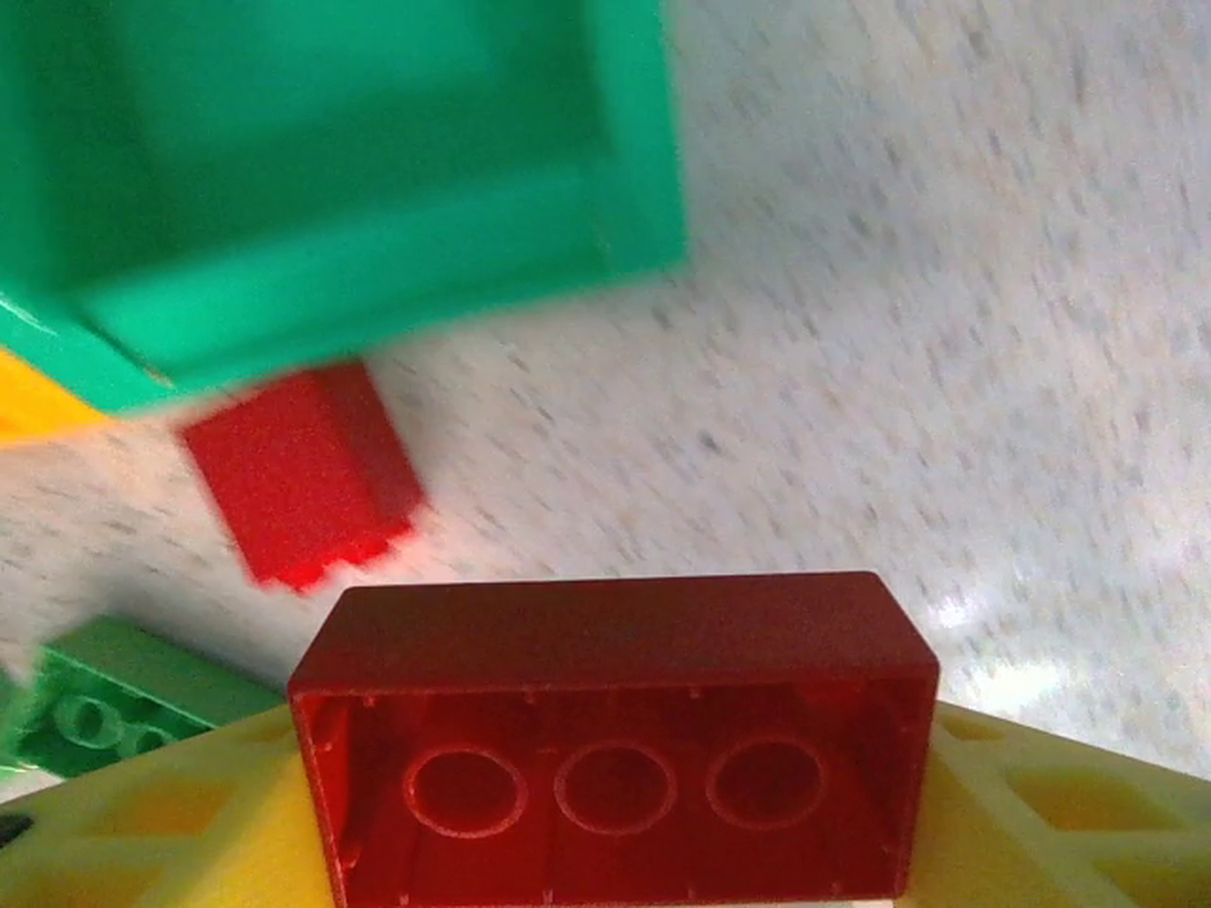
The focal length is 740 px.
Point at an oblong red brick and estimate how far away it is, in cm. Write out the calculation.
Location: (615, 740)
Opposite edges: (303, 753), (929, 734)
Span in pixels = sqrt((929 - 303)^2 + (753 - 734)^2) = 626 px
Physical span: about 6.1 cm
Depth = focal length * physical span / span in pixels = 740 * 6.1 / 626 = 7.2 cm
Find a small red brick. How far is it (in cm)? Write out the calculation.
Location: (303, 473)
Opposite edges: (263, 386), (350, 565)
Span in pixels = sqrt((350 - 263)^2 + (565 - 386)^2) = 199 px
Physical span: about 4.0 cm
Depth = focal length * physical span / span in pixels = 740 * 4.0 / 199 = 14.9 cm
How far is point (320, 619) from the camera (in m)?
0.189
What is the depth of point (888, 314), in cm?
16.8
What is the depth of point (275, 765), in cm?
7.2
